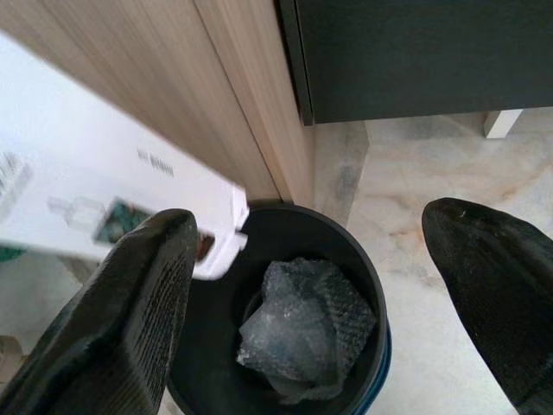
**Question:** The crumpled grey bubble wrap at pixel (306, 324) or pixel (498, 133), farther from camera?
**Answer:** Pixel (498, 133), by depth.

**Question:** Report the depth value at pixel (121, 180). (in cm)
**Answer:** 24.1cm, roughly.

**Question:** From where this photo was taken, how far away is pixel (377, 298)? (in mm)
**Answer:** Estimated at 413mm.

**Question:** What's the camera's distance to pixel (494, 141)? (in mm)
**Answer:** The camera is 776mm from pixel (494, 141).

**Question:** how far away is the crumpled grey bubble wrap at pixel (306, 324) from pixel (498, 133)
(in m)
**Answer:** Somewhere around 0.586m.

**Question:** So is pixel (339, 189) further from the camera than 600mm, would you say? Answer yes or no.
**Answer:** Yes

